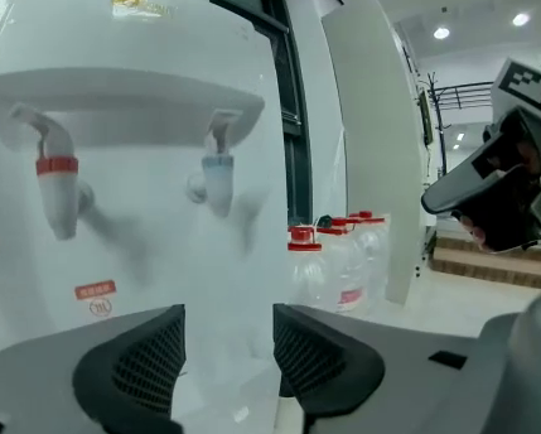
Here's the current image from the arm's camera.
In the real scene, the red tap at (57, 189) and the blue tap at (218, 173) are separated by 11 centimetres, point to point.
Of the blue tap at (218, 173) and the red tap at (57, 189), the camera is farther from the blue tap.
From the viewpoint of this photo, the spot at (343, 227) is 81 centimetres away.
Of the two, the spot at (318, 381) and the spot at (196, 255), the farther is the spot at (196, 255).
